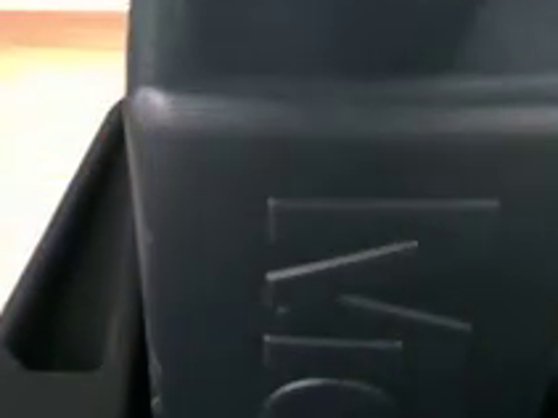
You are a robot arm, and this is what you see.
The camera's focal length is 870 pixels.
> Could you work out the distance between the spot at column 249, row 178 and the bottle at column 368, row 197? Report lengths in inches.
around 0.3 inches
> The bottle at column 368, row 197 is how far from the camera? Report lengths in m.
around 0.063 metres
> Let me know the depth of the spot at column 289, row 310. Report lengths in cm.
around 7.0 centimetres
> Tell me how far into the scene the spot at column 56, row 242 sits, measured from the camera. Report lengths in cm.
around 9.3 centimetres
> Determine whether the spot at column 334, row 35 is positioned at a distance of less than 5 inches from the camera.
yes
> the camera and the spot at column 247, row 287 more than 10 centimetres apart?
no
